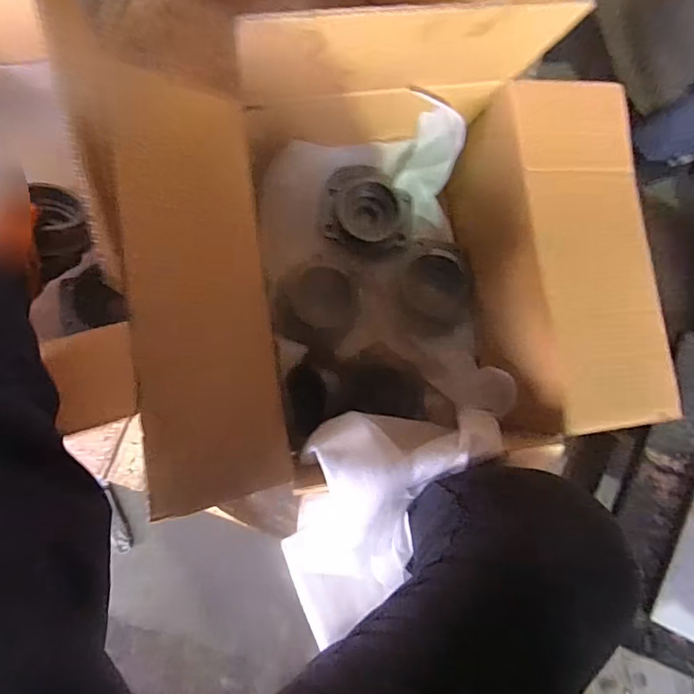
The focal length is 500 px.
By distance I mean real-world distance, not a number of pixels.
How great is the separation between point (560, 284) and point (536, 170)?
0.122 metres

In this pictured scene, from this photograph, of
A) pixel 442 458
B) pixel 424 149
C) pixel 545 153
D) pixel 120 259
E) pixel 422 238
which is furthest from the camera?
pixel 422 238

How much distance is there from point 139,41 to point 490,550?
0.791 meters

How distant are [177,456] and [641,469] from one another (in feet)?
1.653

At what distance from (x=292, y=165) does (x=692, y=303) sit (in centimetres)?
85.4

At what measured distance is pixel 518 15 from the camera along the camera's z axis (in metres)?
0.398

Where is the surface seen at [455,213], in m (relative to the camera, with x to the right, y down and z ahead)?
(0.149, -0.185, 0.697)

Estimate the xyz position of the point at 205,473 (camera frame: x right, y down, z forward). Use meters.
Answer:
(-0.114, 0.101, 0.392)

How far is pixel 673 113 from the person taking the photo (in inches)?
27.41

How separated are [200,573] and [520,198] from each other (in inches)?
26.33

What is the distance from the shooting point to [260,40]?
37.8 cm

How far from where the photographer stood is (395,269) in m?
0.692

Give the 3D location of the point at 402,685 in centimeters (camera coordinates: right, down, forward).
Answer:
(4.1, 25.3, 37.5)

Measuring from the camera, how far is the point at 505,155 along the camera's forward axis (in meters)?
0.559

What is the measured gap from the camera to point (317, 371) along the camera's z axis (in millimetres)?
597

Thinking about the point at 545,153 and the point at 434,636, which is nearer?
the point at 434,636

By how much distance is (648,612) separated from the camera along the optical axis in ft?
1.801

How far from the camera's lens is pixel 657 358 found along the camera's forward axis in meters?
0.550

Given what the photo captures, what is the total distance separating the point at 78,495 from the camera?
265mm

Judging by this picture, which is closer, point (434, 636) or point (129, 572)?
point (434, 636)

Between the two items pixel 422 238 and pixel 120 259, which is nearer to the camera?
pixel 120 259

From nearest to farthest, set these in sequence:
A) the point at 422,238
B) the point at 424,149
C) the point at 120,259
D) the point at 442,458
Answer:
the point at 120,259 < the point at 442,458 < the point at 424,149 < the point at 422,238

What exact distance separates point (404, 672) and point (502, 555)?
0.116m
